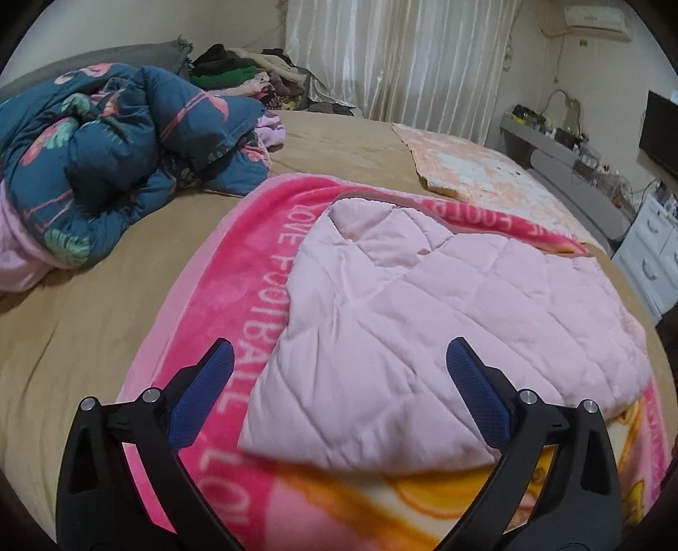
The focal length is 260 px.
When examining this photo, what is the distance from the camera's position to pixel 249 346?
0.270 meters

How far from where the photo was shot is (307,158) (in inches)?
28.59

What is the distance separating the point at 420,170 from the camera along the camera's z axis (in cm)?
73.1

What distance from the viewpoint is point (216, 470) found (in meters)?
0.161

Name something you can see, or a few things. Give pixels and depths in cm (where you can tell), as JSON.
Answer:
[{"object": "pink quilted garment", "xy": [424, 317]}, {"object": "pink blanket", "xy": [253, 262], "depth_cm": 36.4}]

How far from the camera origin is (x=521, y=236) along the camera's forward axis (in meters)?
0.479

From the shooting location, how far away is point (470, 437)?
0.117m

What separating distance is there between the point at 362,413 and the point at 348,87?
2.618 metres

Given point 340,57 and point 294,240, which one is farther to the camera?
point 340,57

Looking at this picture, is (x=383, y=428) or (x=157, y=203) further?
(x=157, y=203)

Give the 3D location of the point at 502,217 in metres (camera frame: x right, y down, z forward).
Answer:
(0.359, -0.115, 0.482)

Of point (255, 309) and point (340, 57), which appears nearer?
point (255, 309)

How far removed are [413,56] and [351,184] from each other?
221.2 centimetres

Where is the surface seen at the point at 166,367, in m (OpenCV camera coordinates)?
(-0.194, 0.110, 0.232)

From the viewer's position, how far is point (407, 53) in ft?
5.581

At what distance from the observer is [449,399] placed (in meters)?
0.132

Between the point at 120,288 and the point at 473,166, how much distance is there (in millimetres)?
1155

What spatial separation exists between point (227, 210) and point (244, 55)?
185.5cm
